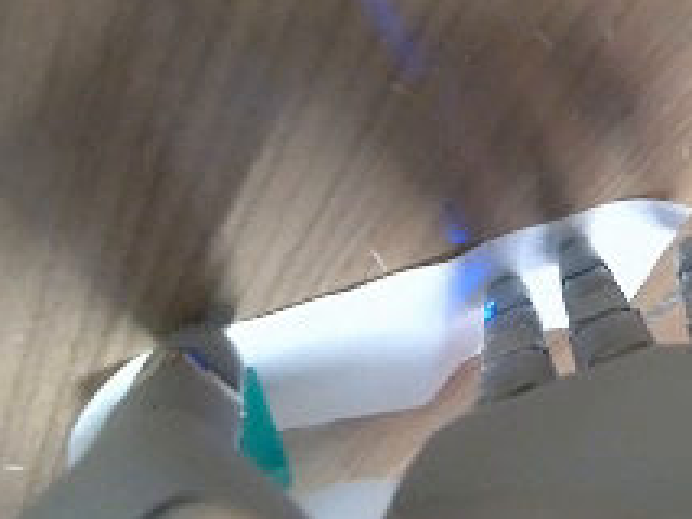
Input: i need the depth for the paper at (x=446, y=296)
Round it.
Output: The range from the camera to the paper at (x=446, y=296) is 19 centimeters.
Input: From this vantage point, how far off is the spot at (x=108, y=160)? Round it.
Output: The depth of the spot at (x=108, y=160) is 12 centimeters.
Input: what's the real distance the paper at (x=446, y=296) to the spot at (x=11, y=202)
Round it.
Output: A string stretched from the paper at (x=446, y=296) to the spot at (x=11, y=202) would measure 11 centimeters.
